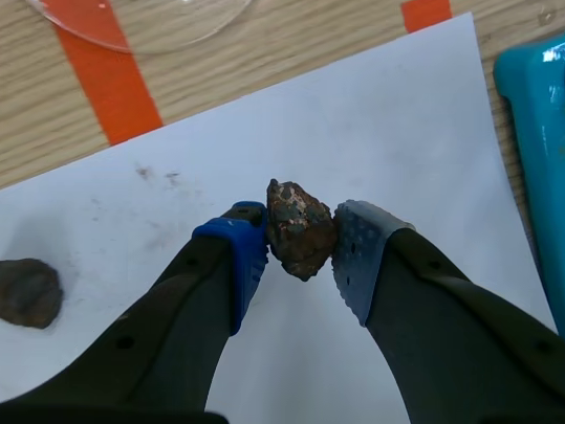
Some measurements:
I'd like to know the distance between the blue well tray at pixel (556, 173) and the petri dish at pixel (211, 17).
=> 13.8cm
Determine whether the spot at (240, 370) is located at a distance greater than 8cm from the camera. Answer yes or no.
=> Yes
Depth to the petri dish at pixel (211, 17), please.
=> 13.8cm
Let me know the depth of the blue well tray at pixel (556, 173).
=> 15.8cm
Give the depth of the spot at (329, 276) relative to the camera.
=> 16.3cm
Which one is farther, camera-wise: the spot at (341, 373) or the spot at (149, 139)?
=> The spot at (341, 373)
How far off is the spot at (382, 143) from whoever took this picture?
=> 15.8cm
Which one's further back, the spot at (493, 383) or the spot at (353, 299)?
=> The spot at (353, 299)
